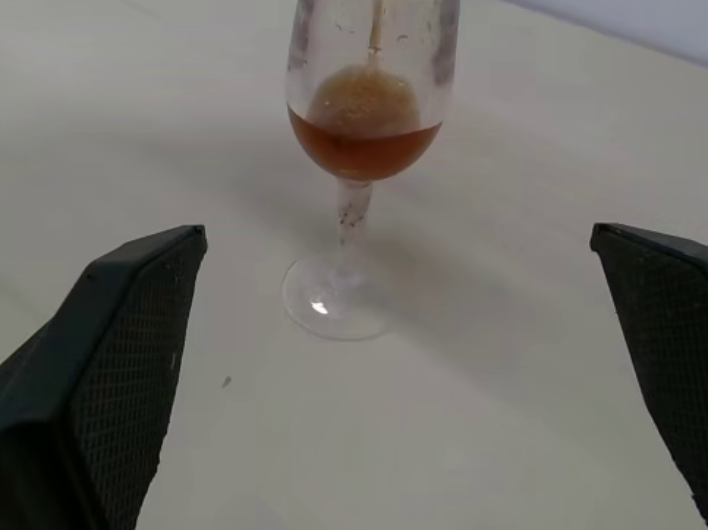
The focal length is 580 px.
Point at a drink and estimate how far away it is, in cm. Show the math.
Location: (359, 131)
Edge pixels: (315, 162), (411, 90)
Size in pixels = sqrt((411 - 315)^2 + (162 - 90)^2) = 120 px
Real size ≈ 5.2 cm
Distance from the camera = focal length * real size / size in pixels = 580 * 5.2 / 120 = 25.1 cm
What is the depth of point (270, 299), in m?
0.32
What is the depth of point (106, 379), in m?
0.06
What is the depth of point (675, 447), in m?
0.08
